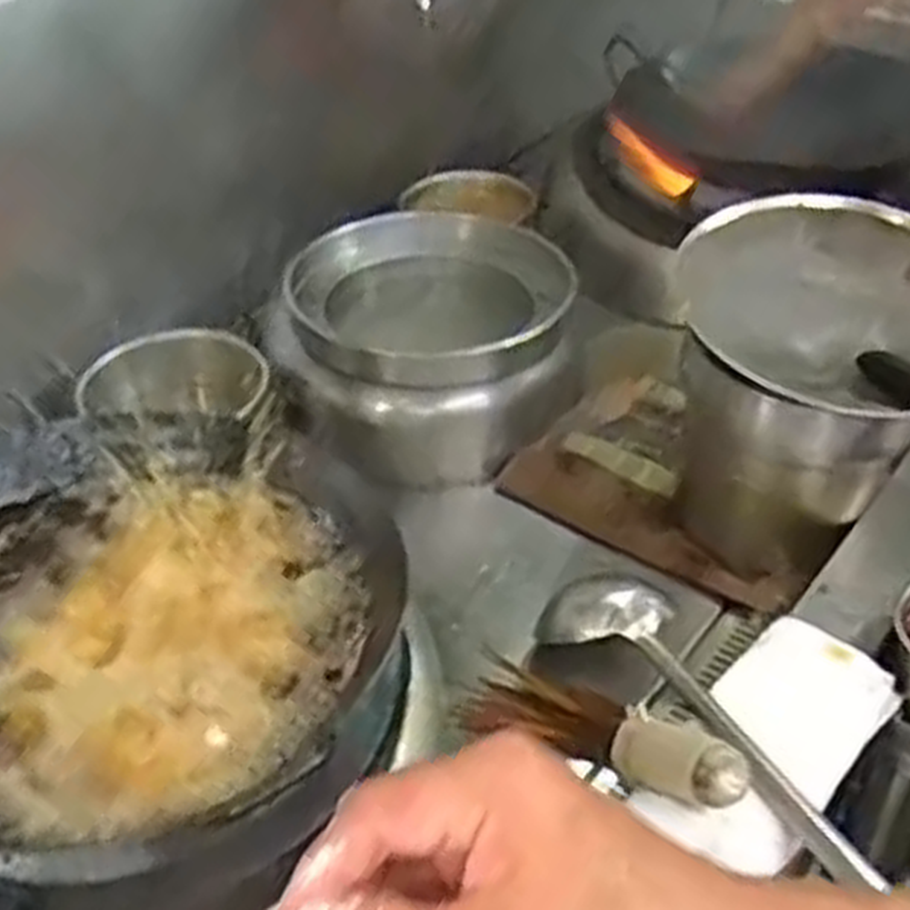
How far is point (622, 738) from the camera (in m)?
0.899
